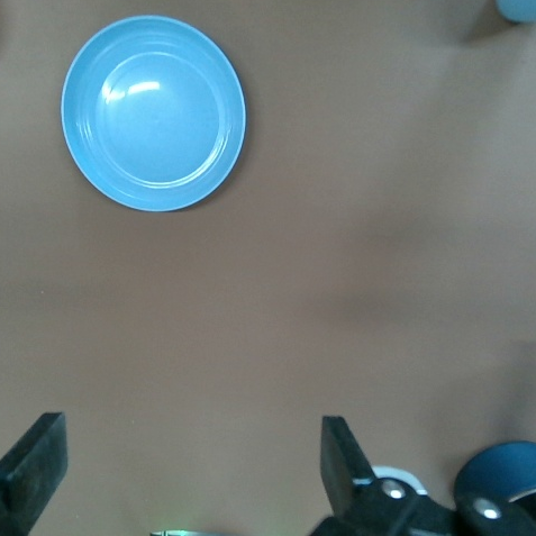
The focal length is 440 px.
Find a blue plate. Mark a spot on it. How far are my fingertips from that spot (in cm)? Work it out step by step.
Where the fingertips would meet: pixel (197, 426), depth: about 16.4 cm
Blue plate: pixel (154, 109), depth: about 47.8 cm
Ahead = object depth - fingertip depth = 47.8 - 16.4 = 31.4 cm
Right of the fingertips: about -6.9 cm
Down from the fingertips: about -23.5 cm
Straight-line distance = sqrt(ahead^2 + right^2 + down^2) = sqrt(31.4^2 + (-6.9)^2 + (-23.5)^2) = 39.8 cm
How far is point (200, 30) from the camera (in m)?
0.458
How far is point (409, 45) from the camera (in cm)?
45.0
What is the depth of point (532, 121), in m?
0.464
